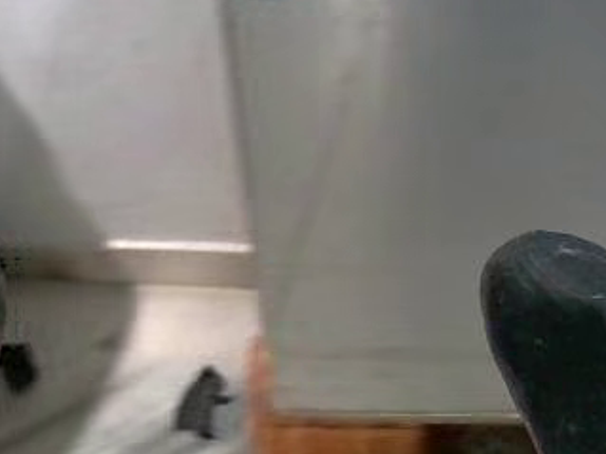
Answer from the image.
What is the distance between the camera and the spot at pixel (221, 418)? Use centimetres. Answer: 112.1cm
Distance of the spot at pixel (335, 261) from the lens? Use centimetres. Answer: 70.8cm
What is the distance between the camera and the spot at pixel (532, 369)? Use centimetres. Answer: 9.3cm
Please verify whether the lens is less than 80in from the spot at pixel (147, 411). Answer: yes
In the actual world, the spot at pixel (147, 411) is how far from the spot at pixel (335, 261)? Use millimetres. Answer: 560mm
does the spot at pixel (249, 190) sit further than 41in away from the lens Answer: no
